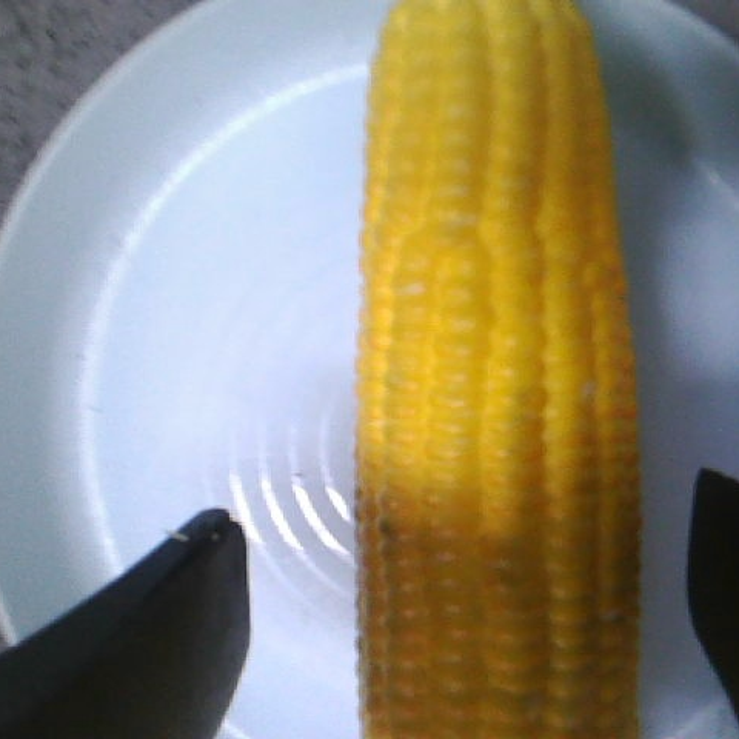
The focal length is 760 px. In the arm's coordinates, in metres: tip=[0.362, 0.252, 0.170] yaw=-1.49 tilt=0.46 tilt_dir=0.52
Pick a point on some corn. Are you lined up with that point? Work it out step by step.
Corn: pixel (499, 524)
Going straight down, the gripper lands at: (478, 559)
Offset right in the picture ≈ 0.005 m
Offset up in the picture ≈ 0.008 m
Picture right, in the arm's axes = (cos(yaw), sin(yaw)) = (cos(-1.49), sin(-1.49)) = (0.081, -0.997)
Picture up, in the arm's axes = (-sin(yaw), cos(yaw)) = (0.997, 0.081)
Move = offset right × picture right + offset up × picture up = 0.005 × (0.081, -0.997) + 0.008 × (0.997, 0.081) = (0.008, -0.004) m
New position = tip + move = (0.362, 0.252) + (0.008, -0.004) = (0.370, 0.248) m
Length of the move = √(0.008² + (-0.004)²) = 0.009 m
Lined up (within 0.02 m)? 0.009 < 0.02, so yes
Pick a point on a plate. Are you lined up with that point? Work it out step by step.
Plate: pixel (167, 319)
Going straight down, the gripper lands at: (478, 559)
Offset right in the picture ≈ -0.076 m
Offset up in the picture ≈ 0.043 m
Picture right, in the arm's axes = (cos(yaw), sin(yaw)) = (cos(-1.49), sin(-1.49)) = (0.081, -0.997)
Picture up, in the arm's axes = (-sin(yaw), cos(yaw)) = (0.997, 0.081)
Move = offset right × picture right + offset up × picture up = -0.076 × (0.081, -0.997) + 0.043 × (0.997, 0.081) = (0.037, 0.079) m
New position = tip + move = (0.362, 0.252) + (0.037, 0.079) = (0.399, 0.331) m
Length of the move = √(0.037² + 0.079²) = 0.087 m
Lined up (within 0.02 m)? 0.087 ≥ 0.02, so no
